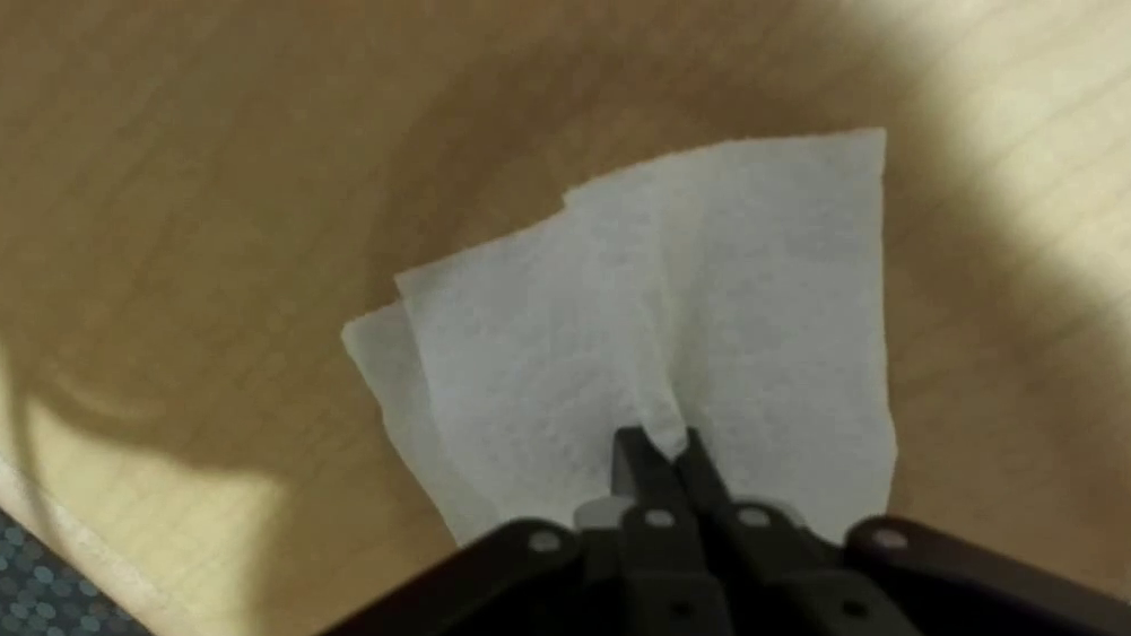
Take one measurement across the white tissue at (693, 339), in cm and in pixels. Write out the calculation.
Physical size ≈ 11.5 cm
Endpoints: (350, 352), (884, 333)
Apparent size = sqrt((884 - 350)^2 + (352 - 333)^2) = 534 px
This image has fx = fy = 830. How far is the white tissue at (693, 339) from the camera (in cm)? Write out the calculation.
Depth = focal length * physical size / apparent size = 830 * 11.5 / 534 = 17.9 cm
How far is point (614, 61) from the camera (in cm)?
16.3
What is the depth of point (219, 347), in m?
0.193
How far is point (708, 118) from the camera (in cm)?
16.4
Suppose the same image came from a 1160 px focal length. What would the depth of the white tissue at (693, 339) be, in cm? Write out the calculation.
Depth = focal length * physical size / apparent size = 1160 * 11.5 / 534 = 25.0 cm
